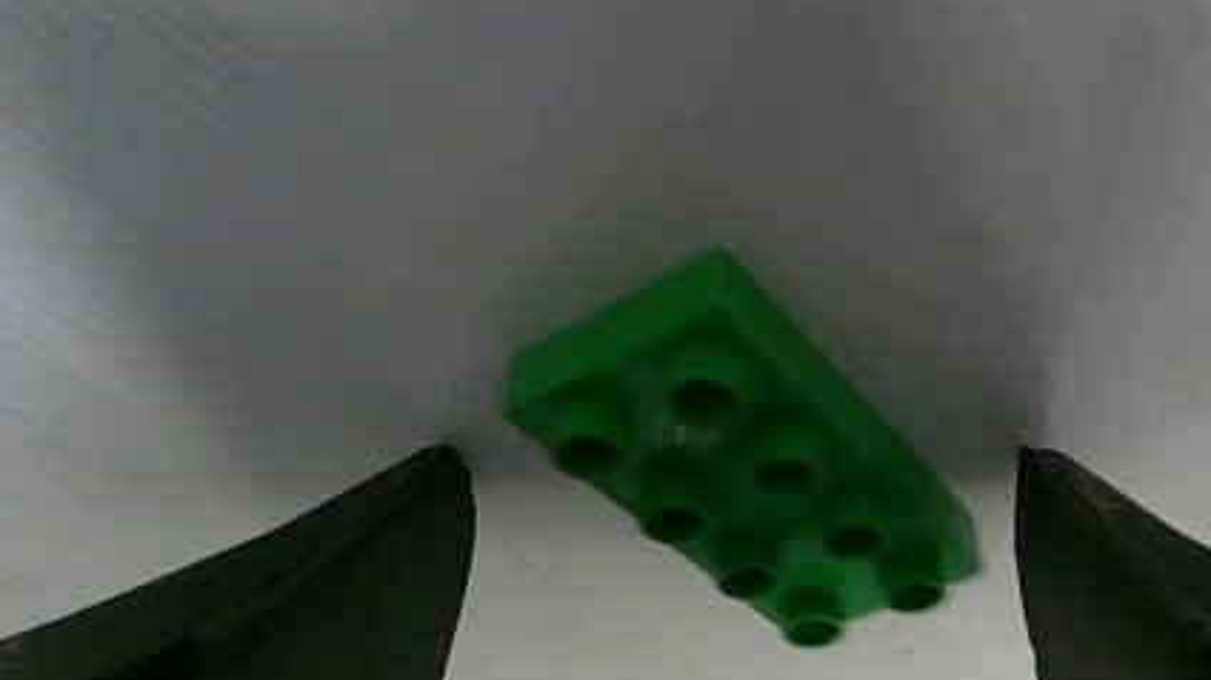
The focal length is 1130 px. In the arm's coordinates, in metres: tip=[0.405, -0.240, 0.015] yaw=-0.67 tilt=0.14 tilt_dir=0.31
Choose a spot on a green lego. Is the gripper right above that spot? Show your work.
Green lego: pixel (681, 398)
Spot straight below the gripper: (737, 471)
Gap right in the image ≈ -0.007 m
Gap up in the image ≈ 0.025 m
Image right, in the arm's axes = (cos(yaw), sin(yaw)) = (cos(-0.67), sin(-0.67)) = (0.784, -0.621)
Image up, in the arm's axes = (-sin(yaw), cos(yaw)) = (0.621, 0.784)
Move = gap right × image right + gap up × image up = -0.007 × (0.784, -0.621) + 0.025 × (0.621, 0.784) = (0.010, 0.024) m
Goal = tip + move = (0.405, -0.240) + (0.010, 0.024) = (0.415, -0.216) m
Distance to move = √(0.010² + 0.024²) = 0.026 m
Lined up (within 0.02 m)? 0.026 ≥ 0.02, so no
